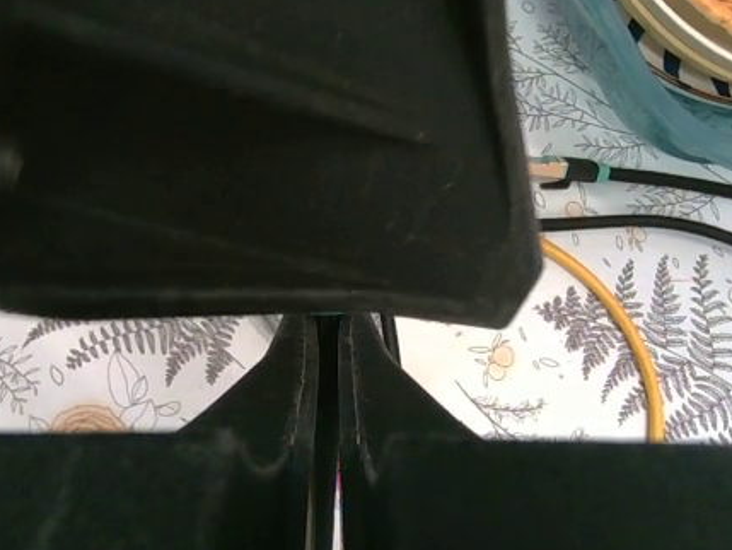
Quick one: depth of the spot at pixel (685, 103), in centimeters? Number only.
33.2
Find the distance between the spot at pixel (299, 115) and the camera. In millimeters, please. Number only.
66
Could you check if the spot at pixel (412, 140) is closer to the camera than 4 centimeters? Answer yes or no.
no
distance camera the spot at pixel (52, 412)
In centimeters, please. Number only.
29.5
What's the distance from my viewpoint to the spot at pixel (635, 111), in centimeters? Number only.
30.4
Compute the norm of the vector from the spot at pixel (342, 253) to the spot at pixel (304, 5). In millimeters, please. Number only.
29
